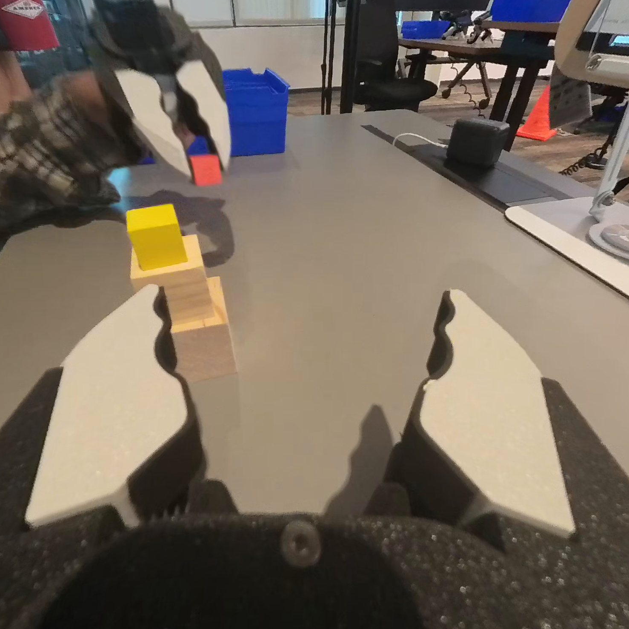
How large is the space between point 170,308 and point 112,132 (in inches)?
9.71

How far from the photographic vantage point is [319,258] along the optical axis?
0.357 m

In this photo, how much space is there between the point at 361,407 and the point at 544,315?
18.7cm

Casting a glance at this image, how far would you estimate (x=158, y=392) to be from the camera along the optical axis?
7.7 cm

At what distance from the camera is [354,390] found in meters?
0.237

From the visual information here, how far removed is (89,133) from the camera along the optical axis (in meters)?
0.325

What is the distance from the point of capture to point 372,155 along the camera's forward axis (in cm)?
59.7

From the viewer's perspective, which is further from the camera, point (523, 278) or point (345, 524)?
point (523, 278)

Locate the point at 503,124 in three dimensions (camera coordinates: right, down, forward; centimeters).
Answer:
(29.1, -29.5, 53.2)

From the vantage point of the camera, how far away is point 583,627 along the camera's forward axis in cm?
4.7

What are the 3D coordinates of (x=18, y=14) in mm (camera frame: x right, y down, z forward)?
(-536, -543, 588)

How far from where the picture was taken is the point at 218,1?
3.961 metres

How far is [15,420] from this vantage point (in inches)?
2.71

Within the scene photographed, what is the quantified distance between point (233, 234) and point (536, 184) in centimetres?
44.4

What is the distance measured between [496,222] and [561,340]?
7.77 inches

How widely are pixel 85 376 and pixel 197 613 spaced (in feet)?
0.192

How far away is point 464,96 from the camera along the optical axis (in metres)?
4.649

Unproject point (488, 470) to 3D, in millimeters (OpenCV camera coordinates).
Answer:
(32, 29, 65)

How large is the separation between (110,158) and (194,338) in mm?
269
